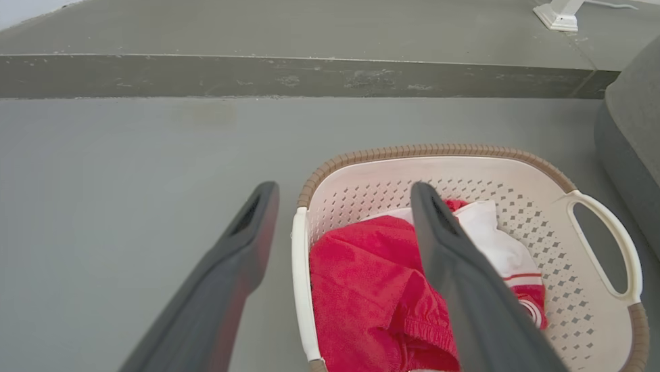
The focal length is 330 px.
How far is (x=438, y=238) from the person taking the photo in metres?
0.078

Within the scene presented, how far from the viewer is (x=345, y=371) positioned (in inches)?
11.32

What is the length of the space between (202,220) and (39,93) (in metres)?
0.317

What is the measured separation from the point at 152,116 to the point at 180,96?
0.170 ft

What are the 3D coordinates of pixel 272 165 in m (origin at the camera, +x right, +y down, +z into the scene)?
(-0.079, -0.029, 0.459)

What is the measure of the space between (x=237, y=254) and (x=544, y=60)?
676mm

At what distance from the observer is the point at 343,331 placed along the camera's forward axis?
289mm

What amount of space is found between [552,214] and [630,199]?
0.220 meters

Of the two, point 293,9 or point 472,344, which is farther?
point 293,9

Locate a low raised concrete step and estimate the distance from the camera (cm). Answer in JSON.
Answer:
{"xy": [266, 76], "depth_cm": 49.0}

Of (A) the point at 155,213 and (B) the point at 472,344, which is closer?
(B) the point at 472,344

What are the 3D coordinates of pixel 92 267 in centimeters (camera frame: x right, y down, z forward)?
(-26.1, 8.9, 36.0)

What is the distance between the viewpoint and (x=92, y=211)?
0.391m

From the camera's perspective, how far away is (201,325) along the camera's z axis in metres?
0.064

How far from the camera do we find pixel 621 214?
47.8cm

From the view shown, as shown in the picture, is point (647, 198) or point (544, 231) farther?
point (647, 198)

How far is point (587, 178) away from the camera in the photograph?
0.519m

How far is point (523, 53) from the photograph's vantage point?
56.8 cm
